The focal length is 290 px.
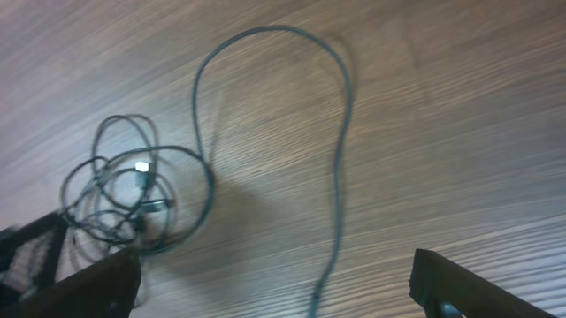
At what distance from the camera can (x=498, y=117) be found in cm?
25.4

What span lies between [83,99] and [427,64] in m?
0.408

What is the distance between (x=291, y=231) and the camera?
0.988ft

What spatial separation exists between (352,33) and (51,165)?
0.415 meters

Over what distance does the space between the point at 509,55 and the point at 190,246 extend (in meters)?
0.371

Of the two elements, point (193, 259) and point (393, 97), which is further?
point (193, 259)

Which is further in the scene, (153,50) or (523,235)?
(153,50)

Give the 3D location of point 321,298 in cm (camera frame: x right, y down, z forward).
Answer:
(4.2, 14.4, 29.3)

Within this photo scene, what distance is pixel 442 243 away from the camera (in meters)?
0.265

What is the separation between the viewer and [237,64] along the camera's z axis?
316 mm

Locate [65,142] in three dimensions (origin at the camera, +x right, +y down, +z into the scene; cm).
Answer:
(-28.6, -2.1, 37.7)

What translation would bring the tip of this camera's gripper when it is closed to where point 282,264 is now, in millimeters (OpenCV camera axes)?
(3, 78, 209)

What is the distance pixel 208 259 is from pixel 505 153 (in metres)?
0.315

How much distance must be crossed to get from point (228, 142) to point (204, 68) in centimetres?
9.0

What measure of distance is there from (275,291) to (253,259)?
41 mm

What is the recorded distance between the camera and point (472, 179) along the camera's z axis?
0.851 ft

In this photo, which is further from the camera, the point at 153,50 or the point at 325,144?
the point at 153,50

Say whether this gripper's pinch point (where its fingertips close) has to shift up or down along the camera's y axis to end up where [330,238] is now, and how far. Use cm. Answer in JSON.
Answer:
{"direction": "down", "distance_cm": 4.7}

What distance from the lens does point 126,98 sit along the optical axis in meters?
0.353

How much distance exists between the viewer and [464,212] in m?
0.261

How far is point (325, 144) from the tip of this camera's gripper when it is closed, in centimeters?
20.9

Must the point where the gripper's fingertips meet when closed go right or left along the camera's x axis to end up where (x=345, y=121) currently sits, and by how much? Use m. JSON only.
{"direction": "right", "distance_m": 0.065}

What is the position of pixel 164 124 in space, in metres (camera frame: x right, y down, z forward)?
(-0.138, -0.041, 0.339)

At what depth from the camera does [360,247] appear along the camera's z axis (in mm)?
284

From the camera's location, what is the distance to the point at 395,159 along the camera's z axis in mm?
276
